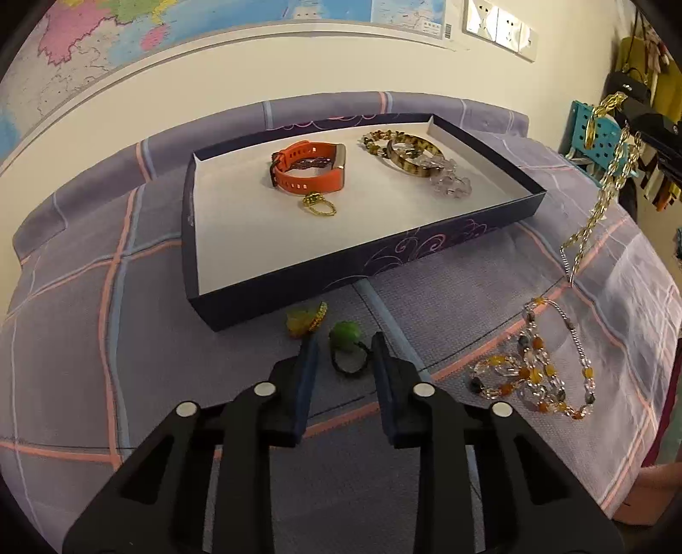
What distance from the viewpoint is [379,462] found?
9.1 cm

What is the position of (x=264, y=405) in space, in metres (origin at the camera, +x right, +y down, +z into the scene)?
(-0.023, 0.039, 0.069)

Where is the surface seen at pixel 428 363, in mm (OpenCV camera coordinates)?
(43, 44, 121)

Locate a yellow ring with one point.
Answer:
[305,321]

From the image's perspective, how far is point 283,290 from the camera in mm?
127

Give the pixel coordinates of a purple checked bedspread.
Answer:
(106, 341)

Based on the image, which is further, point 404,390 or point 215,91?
point 215,91

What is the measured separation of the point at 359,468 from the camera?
8.9cm

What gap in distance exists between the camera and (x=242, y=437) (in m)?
0.055

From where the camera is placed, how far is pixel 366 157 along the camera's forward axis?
244mm

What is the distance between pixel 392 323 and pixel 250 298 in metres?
0.074

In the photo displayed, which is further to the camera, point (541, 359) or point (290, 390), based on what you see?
point (541, 359)

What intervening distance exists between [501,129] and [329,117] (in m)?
0.390

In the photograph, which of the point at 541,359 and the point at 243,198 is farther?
the point at 243,198

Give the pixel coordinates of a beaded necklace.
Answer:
(537, 375)

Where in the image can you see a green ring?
[344,336]

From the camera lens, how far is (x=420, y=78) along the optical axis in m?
0.317

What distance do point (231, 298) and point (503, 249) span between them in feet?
0.619

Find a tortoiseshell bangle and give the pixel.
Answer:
[415,155]

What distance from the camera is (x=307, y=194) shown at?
0.630ft

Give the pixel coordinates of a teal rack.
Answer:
(605, 145)

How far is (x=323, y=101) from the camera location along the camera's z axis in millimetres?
290

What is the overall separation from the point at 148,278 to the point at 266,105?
0.819 ft
